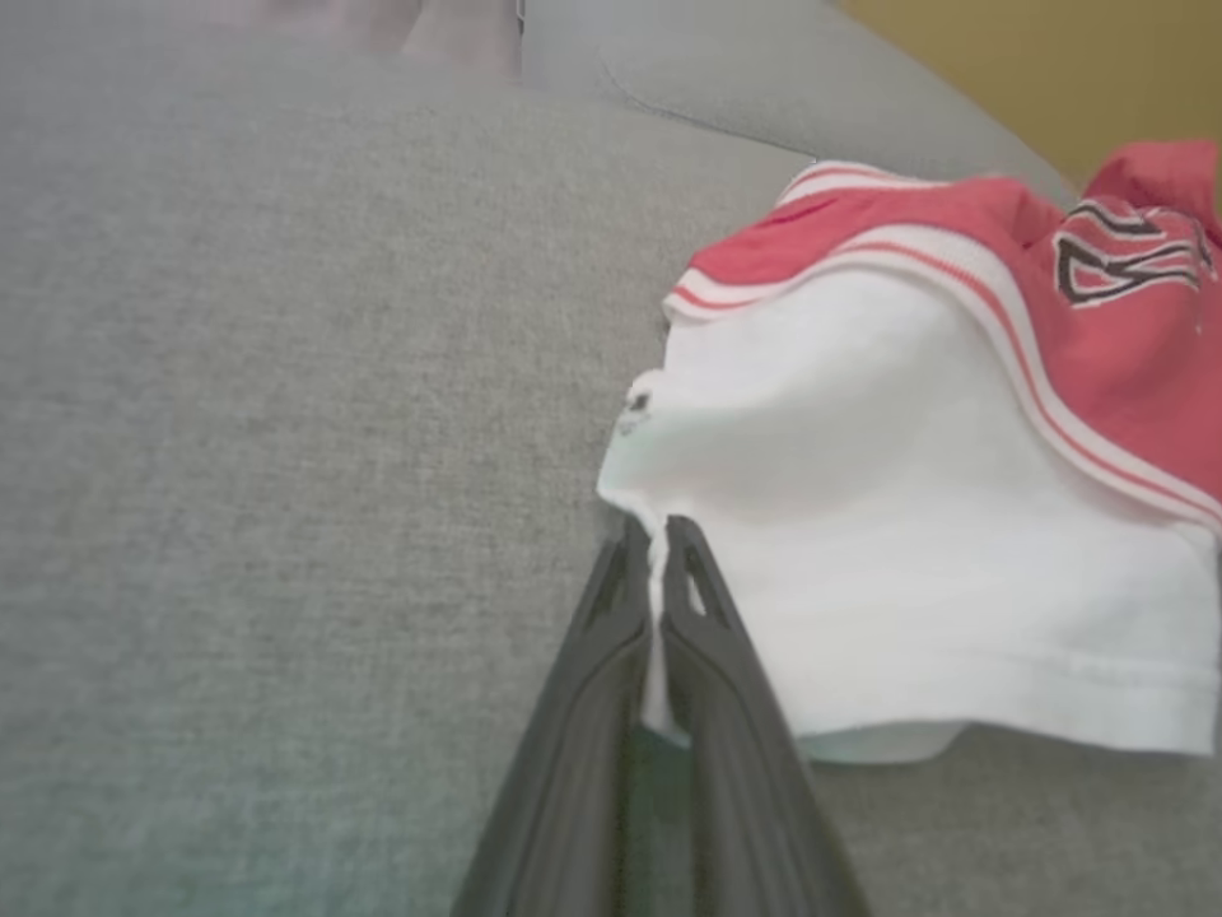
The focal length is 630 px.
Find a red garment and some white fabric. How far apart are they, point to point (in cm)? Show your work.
Red garment: at (1176, 348), depth ≈ 17.1 cm
White fabric: at (966, 590), depth ≈ 11.1 cm
Gap in the image plane ≈ 10.8 cm
Depth gap = 17.1 − 11.1 = 6.0 cm
Distance = √(gap in the image plane² + depth gap²) = √(10.8² + 6.0²) = 12.4 cm
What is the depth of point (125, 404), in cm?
10.0
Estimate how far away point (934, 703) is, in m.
0.094
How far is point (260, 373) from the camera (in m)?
0.111
